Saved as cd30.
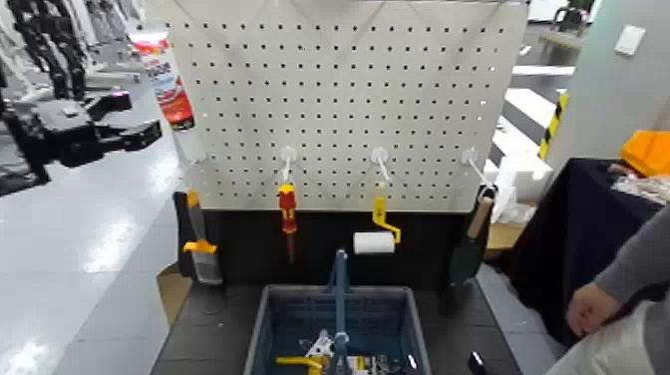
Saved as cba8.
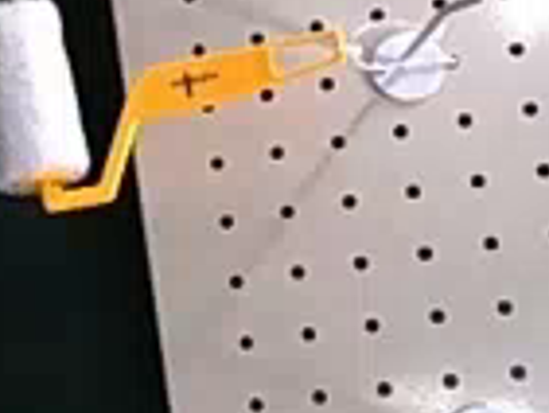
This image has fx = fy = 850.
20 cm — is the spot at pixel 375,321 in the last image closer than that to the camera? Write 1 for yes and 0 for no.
0
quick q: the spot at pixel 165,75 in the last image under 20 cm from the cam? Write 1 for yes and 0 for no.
0
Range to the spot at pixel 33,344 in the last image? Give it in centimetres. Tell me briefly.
41.9 cm or so.
